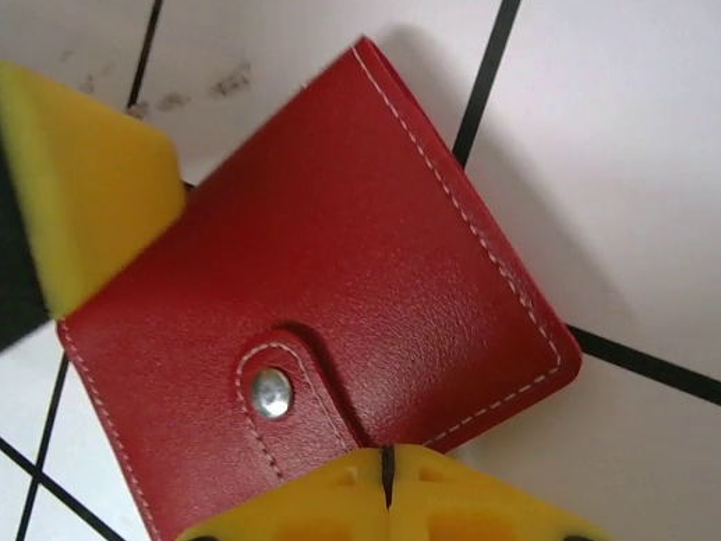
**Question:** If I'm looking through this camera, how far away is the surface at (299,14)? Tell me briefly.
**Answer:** Maybe 13.2 cm.

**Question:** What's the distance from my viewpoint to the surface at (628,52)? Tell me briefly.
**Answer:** 9.8 cm or so.

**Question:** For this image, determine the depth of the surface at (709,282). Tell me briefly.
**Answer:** 9.1 cm.

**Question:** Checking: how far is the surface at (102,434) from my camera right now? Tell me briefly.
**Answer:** Close to 15.8 cm.

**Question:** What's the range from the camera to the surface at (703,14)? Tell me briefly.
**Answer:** Roughly 9.3 cm.

